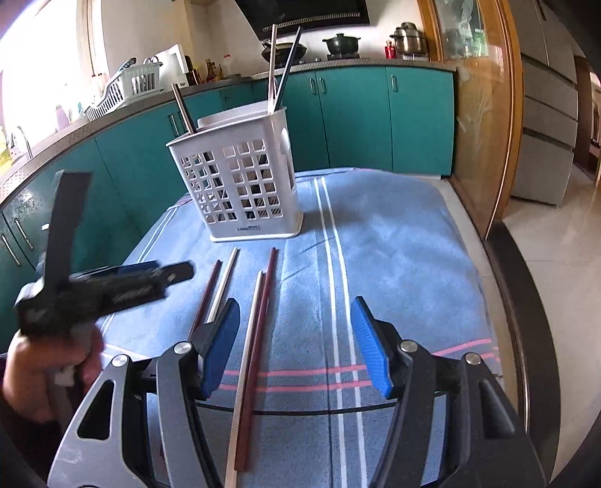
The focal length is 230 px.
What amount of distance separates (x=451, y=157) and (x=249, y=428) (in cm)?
161.6

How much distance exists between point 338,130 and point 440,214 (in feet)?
3.994

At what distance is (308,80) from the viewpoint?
1.117 m

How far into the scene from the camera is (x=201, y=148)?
0.747 ft

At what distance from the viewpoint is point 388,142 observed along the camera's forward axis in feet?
4.102

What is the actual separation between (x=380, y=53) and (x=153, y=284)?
1.940 metres

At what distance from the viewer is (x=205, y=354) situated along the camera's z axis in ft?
0.238

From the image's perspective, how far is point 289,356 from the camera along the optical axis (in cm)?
17.7

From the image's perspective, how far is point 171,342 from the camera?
20.1 cm

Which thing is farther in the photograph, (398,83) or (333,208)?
(398,83)

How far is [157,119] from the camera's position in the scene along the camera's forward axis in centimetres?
64.4

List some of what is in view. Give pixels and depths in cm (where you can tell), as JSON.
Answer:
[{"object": "wood-framed glass door", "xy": [477, 112]}, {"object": "blue striped towel", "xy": [394, 244], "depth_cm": 25.0}, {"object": "white slotted utensil basket", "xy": [240, 187], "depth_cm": 26.1}]

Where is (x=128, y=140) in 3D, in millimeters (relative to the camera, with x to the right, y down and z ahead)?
(-549, -337, 546)

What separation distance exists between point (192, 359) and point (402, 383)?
0.240ft

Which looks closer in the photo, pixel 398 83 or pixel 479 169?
pixel 479 169

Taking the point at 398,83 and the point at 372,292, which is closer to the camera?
the point at 372,292

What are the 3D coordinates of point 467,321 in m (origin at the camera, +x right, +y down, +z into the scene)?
(0.155, 0.070, 0.160)

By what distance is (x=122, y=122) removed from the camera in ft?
1.647
